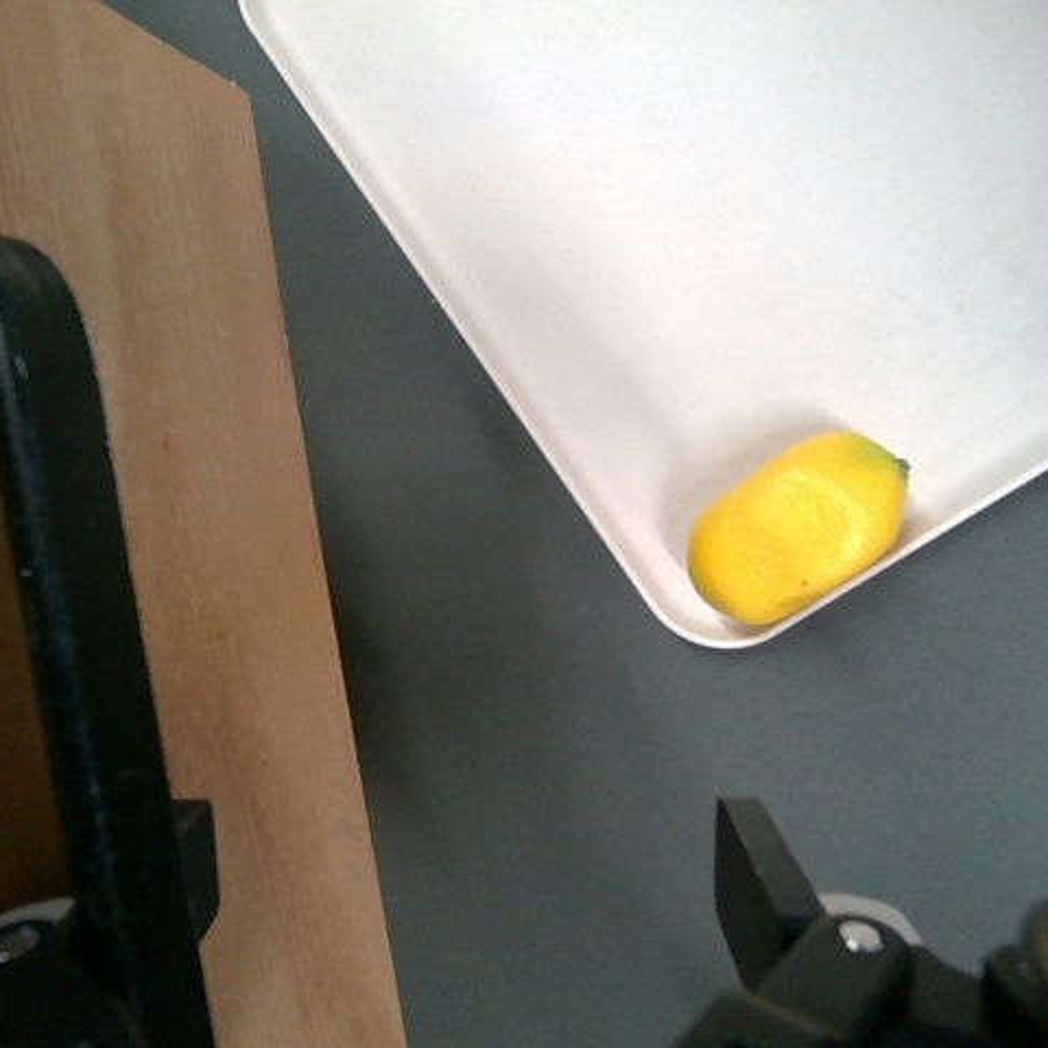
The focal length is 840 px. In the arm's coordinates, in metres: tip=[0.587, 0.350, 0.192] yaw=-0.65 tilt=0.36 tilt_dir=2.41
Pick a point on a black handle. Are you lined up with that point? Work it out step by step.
Black handle: pixel (136, 937)
Going straight down, the gripper lands at: (666, 607)
Offset right in the image ≈ -0.020 m
Offset up in the image ≈ 0.005 m, after correcting for the viewing angle (in raw pixels, the point is below the landing spot)
Image right, in the arm's axes = (cos(yaw), sin(yaw)) = (cos(-0.65), sin(-0.65)) = (0.796, -0.605)
Image up, in the arm's axes = (-sin(yaw), cos(yaw)) = (0.605, 0.796)
Move = offset right × image right + offset up × image up = -0.020 × (0.796, -0.605) + 0.005 × (0.605, 0.796) = (-0.013, 0.016) m
New position = tip + move = (0.587, 0.350) + (-0.013, 0.016) = (0.574, 0.366) m
Length of the move = √((-0.013)² + 0.016²) = 0.021 m
Lined up (within 0.02 m)? 0.021 ≥ 0.02, so no
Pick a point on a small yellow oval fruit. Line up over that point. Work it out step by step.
Small yellow oval fruit: pixel (815, 514)
Going straight down, the gripper lands at: (666, 607)
Offset right in the image ≈ 0.057 m
Offset up in the image ≈ 0.042 m
Image right, in the arm's axes = (cos(yaw), sin(yaw)) = (cos(-0.65), sin(-0.65)) = (0.796, -0.605)
Image up, in the arm's axes = (-sin(yaw), cos(yaw)) = (0.605, 0.796)
Move = offset right × image right + offset up × image up = 0.057 × (0.796, -0.605) + 0.042 × (0.605, 0.796) = (0.071, -0.001) m
New position = tip + move = (0.587, 0.350) + (0.071, -0.001) = (0.658, 0.349) m
Length of the move = √(0.071² + (-0.001)²) = 0.071 m
Lined up before moving (within 0.02 m)? 0.071 ≥ 0.02, so no
